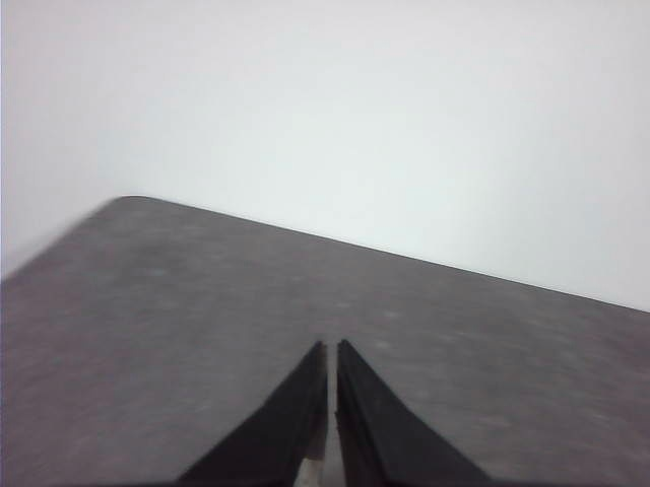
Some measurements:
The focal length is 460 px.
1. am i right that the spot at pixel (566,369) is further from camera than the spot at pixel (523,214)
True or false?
false
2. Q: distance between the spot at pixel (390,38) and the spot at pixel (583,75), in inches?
11.1in
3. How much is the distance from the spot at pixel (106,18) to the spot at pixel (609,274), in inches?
34.8in
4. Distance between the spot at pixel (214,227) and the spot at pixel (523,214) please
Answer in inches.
19.5in
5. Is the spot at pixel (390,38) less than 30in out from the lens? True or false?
true
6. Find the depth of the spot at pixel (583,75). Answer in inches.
26.0in
